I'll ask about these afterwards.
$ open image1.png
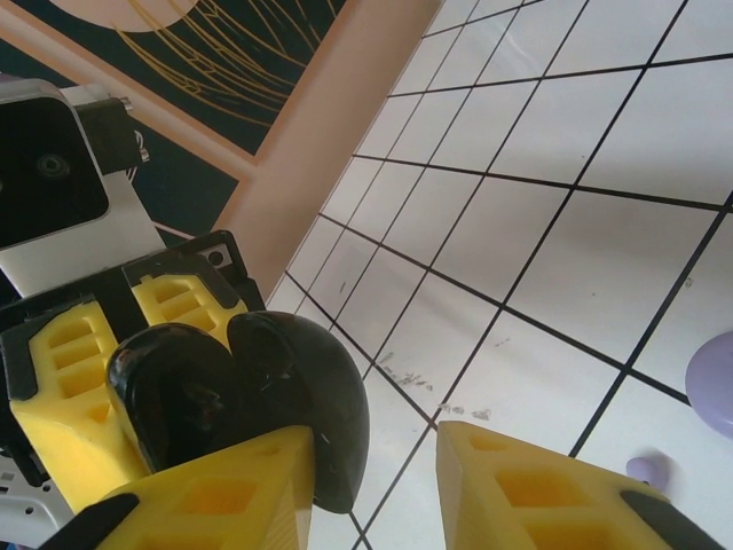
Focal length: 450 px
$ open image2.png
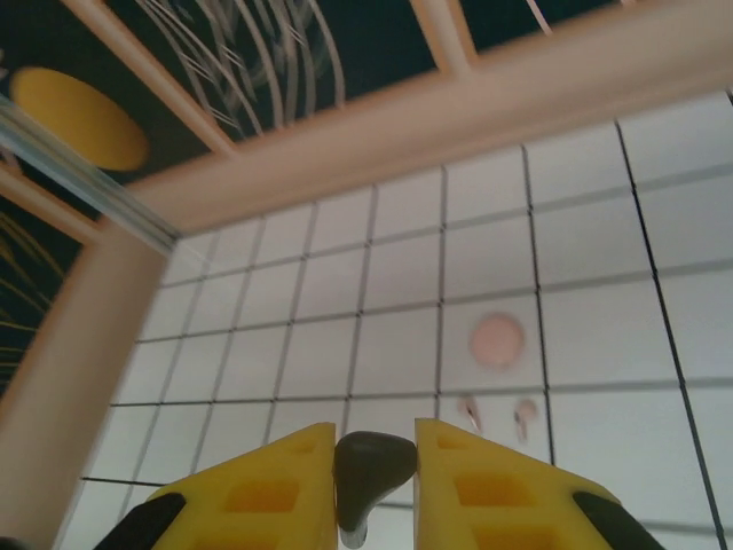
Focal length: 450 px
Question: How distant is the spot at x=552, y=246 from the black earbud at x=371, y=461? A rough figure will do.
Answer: It comes to 42 cm.

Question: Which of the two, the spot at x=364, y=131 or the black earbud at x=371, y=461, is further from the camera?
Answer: Looks like the spot at x=364, y=131.

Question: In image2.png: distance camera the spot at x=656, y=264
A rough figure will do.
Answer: Looks like 40 cm.

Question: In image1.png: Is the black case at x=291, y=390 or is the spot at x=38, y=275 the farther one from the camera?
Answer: The farther one is the spot at x=38, y=275.

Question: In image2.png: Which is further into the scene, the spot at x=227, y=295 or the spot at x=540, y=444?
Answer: the spot at x=227, y=295

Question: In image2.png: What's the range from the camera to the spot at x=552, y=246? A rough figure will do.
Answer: It's roughly 46 cm from the lens.

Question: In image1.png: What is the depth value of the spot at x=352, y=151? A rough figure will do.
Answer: 68 cm or so.

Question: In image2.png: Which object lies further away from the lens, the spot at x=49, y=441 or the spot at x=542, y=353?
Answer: The spot at x=49, y=441 is the more distant one.

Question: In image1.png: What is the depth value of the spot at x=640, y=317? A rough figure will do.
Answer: Somewhere near 25 cm.

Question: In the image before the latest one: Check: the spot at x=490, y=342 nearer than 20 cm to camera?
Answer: no

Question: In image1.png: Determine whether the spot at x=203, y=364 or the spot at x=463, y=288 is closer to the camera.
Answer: Closer: the spot at x=203, y=364

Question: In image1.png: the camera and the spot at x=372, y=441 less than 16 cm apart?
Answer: no

